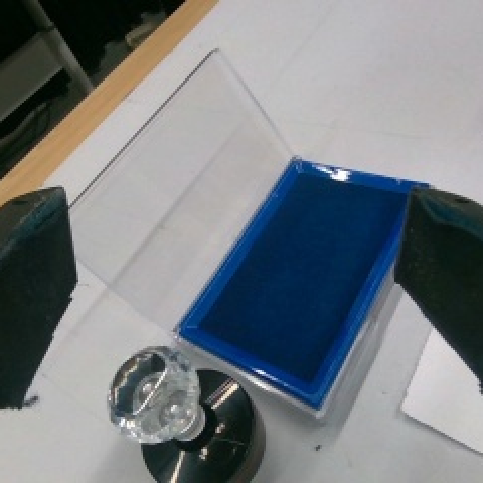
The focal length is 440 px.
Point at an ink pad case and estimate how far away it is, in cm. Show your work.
Position in the image: (304, 274)
Edges: (118, 149), (385, 325)
Apparent size = √((385 - 118)² + (325 - 149)²) = 320 px
Real size ≈ 15.5 cm
Distance = focal length × real size / apparent size = 440 × 15.5 / 320 = 21.3 cm
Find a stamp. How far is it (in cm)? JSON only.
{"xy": [164, 395], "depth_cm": 15.1}
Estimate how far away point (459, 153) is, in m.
0.255
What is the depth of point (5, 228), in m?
0.083
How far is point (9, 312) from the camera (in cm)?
7.6
